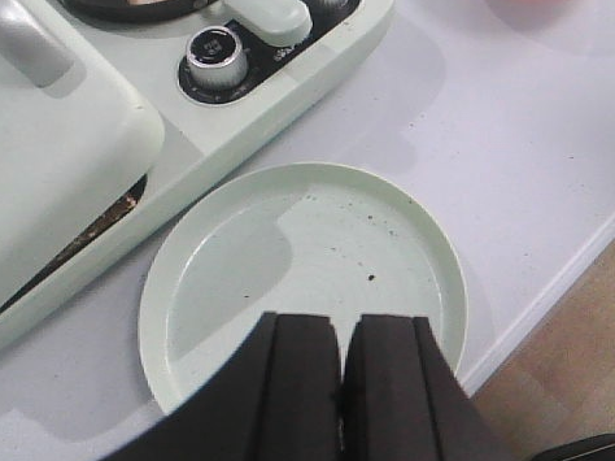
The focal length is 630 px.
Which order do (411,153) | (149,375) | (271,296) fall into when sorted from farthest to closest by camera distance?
(411,153)
(271,296)
(149,375)

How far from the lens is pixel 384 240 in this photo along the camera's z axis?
0.389m

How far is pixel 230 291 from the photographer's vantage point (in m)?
0.385

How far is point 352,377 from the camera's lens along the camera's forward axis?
0.100m

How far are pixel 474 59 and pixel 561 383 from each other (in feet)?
2.846

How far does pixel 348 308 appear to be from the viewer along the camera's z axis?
37.3 centimetres

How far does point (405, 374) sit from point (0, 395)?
34.5 cm

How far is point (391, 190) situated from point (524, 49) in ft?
0.530

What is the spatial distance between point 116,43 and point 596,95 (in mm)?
319

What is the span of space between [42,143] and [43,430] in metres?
0.162

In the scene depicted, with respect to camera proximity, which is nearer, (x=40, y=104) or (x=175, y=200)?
(x=40, y=104)

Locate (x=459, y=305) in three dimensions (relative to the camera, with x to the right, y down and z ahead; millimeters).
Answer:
(86, 42, 354)

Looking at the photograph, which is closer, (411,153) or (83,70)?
(83,70)

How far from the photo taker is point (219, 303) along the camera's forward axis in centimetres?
38.2

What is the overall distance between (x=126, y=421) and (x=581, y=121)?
1.117 feet

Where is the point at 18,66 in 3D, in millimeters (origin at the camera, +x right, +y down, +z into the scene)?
(-135, -77, 309)

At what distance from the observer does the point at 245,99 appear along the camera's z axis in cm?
37.7

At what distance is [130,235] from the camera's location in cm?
36.2

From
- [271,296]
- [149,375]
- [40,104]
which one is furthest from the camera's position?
[271,296]

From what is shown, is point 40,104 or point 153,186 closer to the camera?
point 40,104

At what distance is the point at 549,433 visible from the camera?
3.628 ft

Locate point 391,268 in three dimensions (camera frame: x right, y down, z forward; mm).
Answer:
(50, 23, 381)

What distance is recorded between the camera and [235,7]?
36.3 cm
